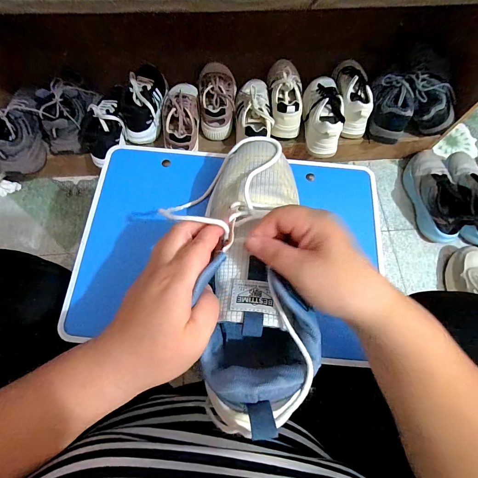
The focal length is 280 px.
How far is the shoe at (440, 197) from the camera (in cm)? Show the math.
Edges: (430, 149), (431, 242)
Physical span across the line of sight ≈ 26.9 cm
Span in the image = √((431 − 430)² + (242 − 149)²) = 93 px
Depth = focal length × physical span ÷ span in the image = 280 × 26.9 ÷ 93 = 81.0 cm
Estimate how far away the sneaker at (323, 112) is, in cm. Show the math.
Edges: (320, 76), (326, 158)
Physical span across the line of sight ≈ 22.1 cm
Span in the image = √((326 − 320)² + (158 − 76)²) = 82 px
Depth = focal length × physical span ÷ span in the image = 280 × 22.1 ÷ 82 = 75.5 cm
